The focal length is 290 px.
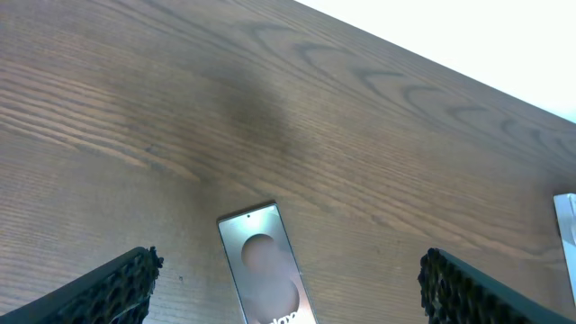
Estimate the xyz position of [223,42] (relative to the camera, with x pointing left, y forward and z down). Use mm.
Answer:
(98, 427, -175)

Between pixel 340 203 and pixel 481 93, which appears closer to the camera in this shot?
pixel 340 203

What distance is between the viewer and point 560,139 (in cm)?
64.1

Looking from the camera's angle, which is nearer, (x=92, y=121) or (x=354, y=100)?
(x=92, y=121)

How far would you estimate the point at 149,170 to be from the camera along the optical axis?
33.8 cm

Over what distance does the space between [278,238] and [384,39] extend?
0.426 metres

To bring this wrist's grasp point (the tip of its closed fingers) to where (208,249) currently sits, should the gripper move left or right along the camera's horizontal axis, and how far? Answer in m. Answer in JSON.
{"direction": "left", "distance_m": 0.092}

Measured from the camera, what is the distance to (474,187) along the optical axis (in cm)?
50.6

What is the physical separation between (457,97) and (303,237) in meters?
0.427

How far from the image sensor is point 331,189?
1.344 ft

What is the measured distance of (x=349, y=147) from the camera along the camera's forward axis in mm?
443

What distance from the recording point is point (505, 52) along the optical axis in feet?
1.755

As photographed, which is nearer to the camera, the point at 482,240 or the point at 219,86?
the point at 219,86

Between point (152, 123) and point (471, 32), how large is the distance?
54.0 cm

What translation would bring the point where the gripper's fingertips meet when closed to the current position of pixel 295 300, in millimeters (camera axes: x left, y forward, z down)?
(-7, 248, 129)

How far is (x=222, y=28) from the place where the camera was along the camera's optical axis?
0.434 metres

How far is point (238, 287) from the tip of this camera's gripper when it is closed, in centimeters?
25.7

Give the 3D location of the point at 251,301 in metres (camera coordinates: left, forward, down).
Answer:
(0.044, 0.327, 0.156)

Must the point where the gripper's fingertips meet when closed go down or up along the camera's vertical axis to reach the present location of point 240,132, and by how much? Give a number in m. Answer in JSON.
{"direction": "up", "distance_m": 0.073}

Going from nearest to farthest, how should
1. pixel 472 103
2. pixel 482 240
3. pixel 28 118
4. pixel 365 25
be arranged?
pixel 28 118
pixel 482 240
pixel 365 25
pixel 472 103

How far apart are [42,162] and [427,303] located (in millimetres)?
374

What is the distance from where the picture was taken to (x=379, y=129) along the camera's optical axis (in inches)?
18.66

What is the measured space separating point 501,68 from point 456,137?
0.185 m

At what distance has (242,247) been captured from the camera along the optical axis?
336 mm

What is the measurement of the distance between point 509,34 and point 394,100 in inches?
9.02

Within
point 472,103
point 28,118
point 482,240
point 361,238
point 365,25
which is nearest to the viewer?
point 28,118

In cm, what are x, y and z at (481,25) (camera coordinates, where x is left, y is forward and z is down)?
(-32.6, 49.2, -23.3)
